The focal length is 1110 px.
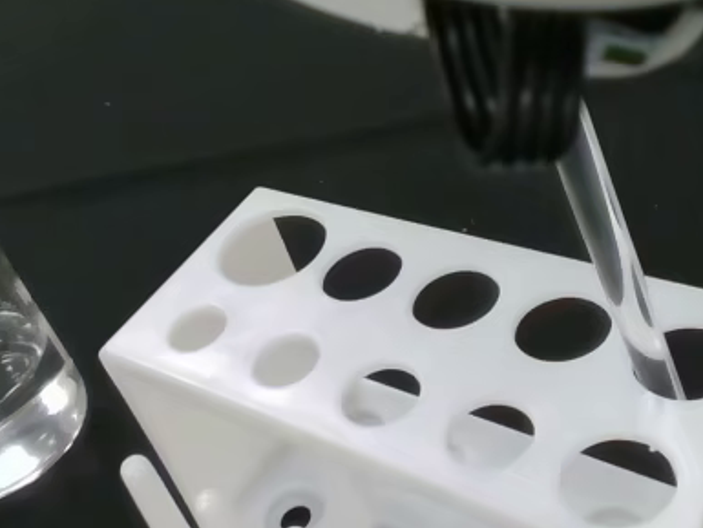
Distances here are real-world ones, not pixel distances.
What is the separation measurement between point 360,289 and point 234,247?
41mm

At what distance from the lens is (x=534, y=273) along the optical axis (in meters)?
0.273

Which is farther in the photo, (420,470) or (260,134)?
(260,134)

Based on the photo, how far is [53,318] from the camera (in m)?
0.458

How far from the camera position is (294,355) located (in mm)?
279

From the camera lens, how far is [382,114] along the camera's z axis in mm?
503

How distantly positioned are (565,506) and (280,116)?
1.103 ft

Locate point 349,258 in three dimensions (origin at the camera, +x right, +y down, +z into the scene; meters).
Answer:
(0.000, -0.001, 0.303)

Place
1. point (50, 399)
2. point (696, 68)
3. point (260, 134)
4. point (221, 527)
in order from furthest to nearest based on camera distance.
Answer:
point (260, 134) > point (696, 68) > point (50, 399) > point (221, 527)

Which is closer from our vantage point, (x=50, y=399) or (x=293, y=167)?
(x=50, y=399)

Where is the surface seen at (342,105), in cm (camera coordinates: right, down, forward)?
(-0.4, -7.4, 51.8)

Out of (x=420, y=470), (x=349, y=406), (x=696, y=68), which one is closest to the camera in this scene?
(x=420, y=470)

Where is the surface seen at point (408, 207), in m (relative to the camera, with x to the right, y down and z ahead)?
(0.023, -0.023, 0.448)

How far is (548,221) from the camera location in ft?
1.371

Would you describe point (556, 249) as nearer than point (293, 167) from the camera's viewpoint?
Yes

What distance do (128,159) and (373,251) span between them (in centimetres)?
26.6

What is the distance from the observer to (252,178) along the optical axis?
494 mm

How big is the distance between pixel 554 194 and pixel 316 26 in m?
0.206

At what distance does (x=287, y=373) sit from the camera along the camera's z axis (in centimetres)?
27.8

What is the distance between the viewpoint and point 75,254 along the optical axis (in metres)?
0.488

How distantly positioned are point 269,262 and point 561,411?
119mm

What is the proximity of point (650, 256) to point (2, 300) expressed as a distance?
219mm

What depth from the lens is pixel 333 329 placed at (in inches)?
10.88
